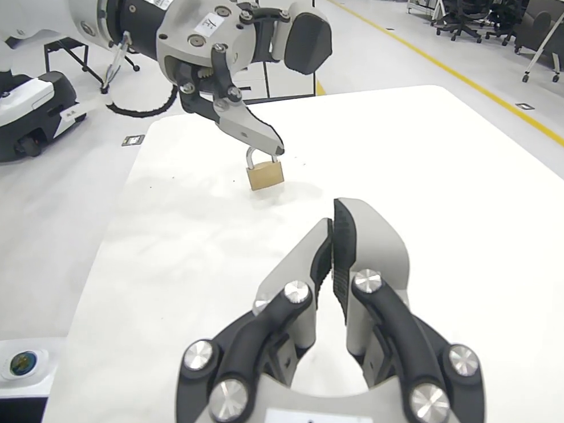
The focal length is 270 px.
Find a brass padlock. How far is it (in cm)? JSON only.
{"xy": [266, 174], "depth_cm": 35.5}
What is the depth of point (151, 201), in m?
0.357
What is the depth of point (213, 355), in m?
0.070
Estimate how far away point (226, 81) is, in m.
0.186
